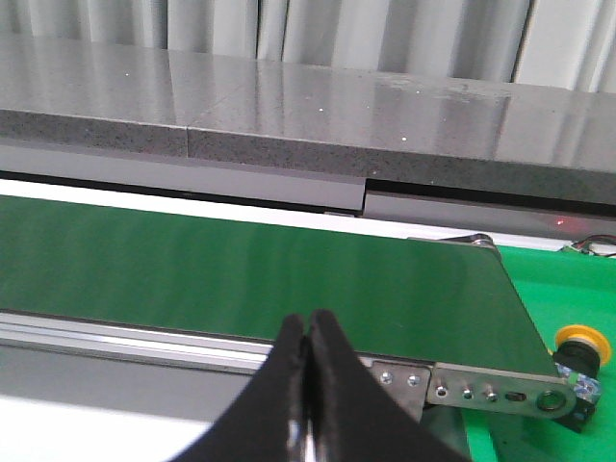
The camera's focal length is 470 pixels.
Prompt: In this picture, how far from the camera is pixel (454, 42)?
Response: 1.002 metres

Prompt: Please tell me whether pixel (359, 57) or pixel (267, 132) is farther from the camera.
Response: pixel (359, 57)

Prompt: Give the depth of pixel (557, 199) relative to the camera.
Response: 0.586 metres

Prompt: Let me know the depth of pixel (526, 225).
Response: 0.598 metres

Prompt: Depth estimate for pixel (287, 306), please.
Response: 0.314 metres

